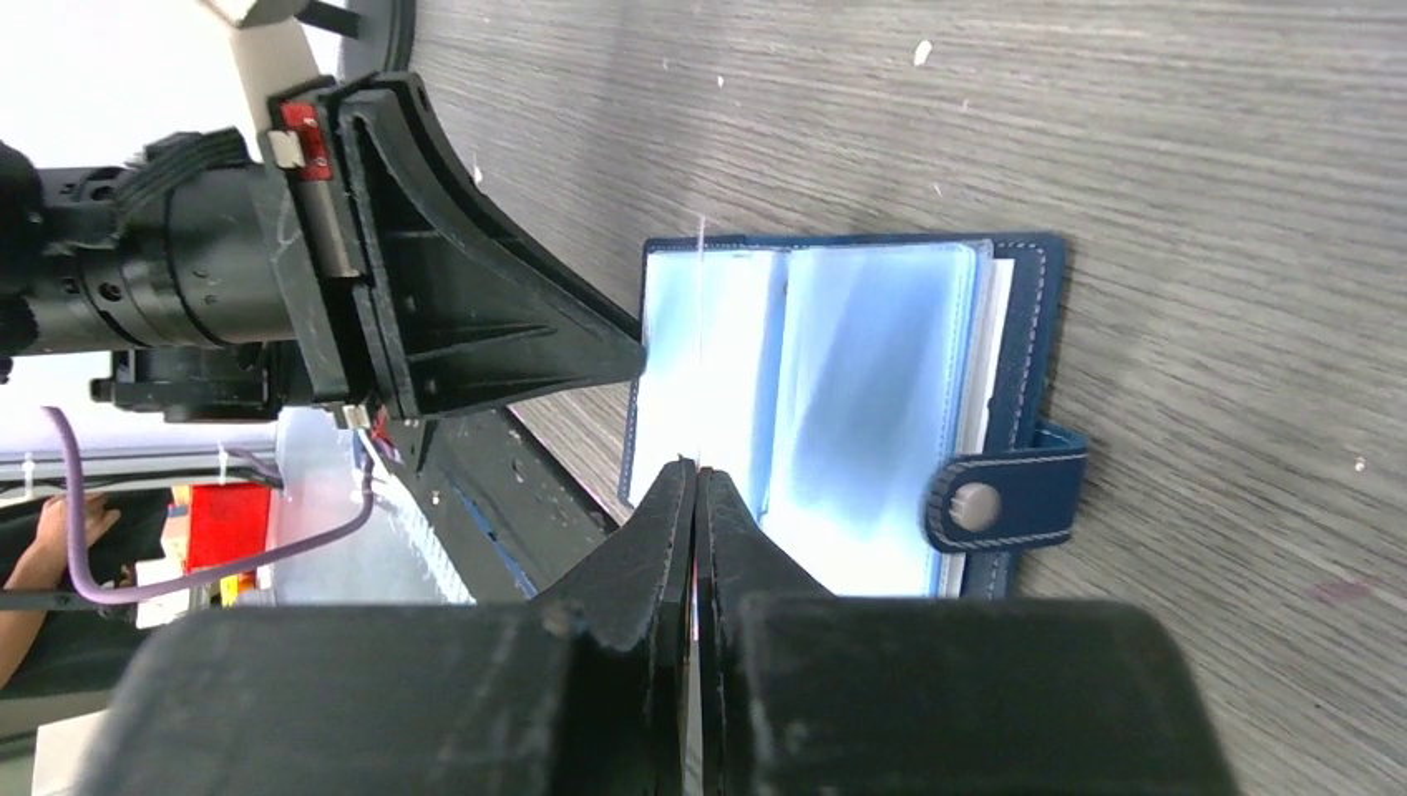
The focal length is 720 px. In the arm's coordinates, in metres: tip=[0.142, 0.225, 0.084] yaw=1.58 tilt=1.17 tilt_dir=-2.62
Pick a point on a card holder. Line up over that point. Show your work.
Card holder: at (999, 498)
Going straight down, the gripper lands at: (862, 473)
Error right in the image ≈ 0.047 m
Error up in the image ≈ -0.002 m
Image right, in the arm's axes = (cos(yaw), sin(yaw)) = (cos(1.58), sin(1.58)) = (-0.009, 1.000)
Image up, in the arm's axes = (-sin(yaw), cos(yaw)) = (-1.000, -0.009)
Move = error right × image right + error up × image up = 0.047 × (-0.009, 1.000) + (-0.002) × (-1.000, -0.009) = (0.002, 0.047) m
New position = tip + move = (0.142, 0.225) + (0.002, 0.047) = (0.144, 0.272) m
Distance to move = √(0.002² + 0.047²) = 0.047 m
Lined up to begin with (within 0.02 m)? 0.047 ≥ 0.02, so no
